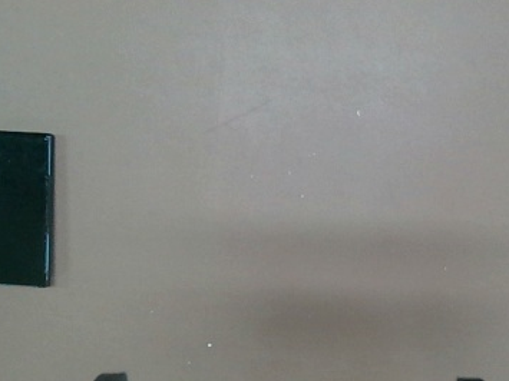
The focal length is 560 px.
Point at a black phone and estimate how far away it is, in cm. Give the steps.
Pixel: (17, 158)
Endpoints: (14, 284), (17, 132)
Span in pixels = sqrt((17 - 14)^2 + (284 - 132)^2) = 152 px
True span: about 15.6 cm
Depth = focal length * true span / span in pixels = 560 * 15.6 / 152 = 57.5 cm
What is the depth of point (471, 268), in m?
0.570
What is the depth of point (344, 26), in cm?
54.7
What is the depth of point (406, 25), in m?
0.547
